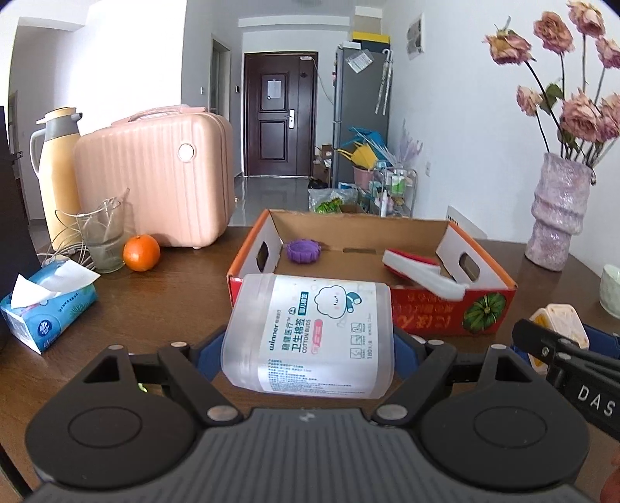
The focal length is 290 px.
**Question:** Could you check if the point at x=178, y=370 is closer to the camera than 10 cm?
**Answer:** yes

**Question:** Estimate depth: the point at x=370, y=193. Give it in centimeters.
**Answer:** 235.5 cm

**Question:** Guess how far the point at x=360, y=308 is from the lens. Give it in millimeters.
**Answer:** 140 mm

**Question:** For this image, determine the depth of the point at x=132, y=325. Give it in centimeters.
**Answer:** 30.5 cm

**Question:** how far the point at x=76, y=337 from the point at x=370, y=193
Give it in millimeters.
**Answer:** 2328 mm

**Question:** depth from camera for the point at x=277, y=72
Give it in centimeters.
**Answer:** 391.6 cm

